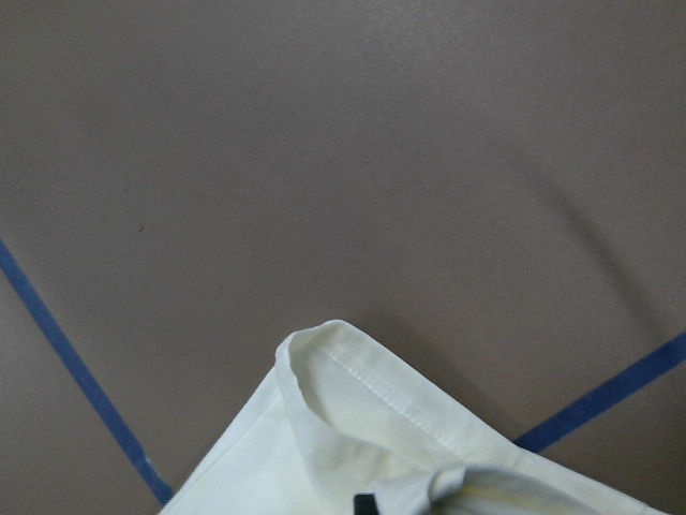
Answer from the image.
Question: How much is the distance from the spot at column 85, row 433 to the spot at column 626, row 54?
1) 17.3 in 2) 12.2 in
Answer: 2

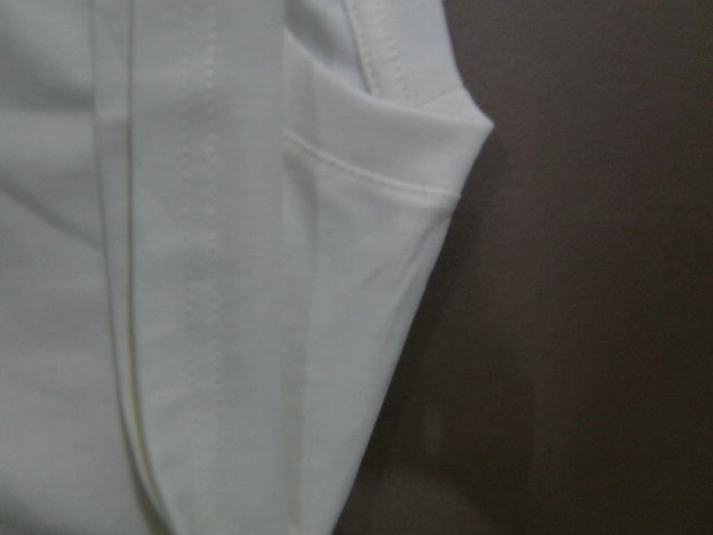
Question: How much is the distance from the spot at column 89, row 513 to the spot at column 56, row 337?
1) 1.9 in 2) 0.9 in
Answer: 1

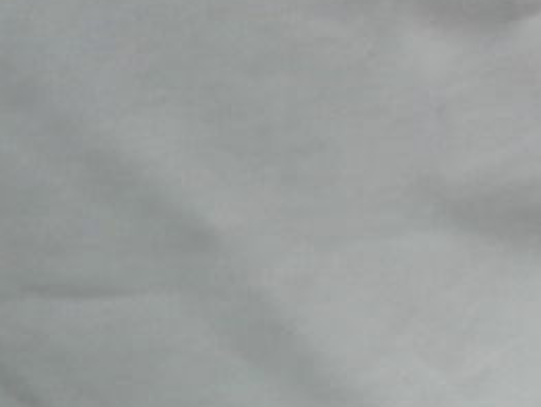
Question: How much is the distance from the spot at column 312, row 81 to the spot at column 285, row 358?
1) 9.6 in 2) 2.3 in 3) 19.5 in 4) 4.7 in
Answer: 2

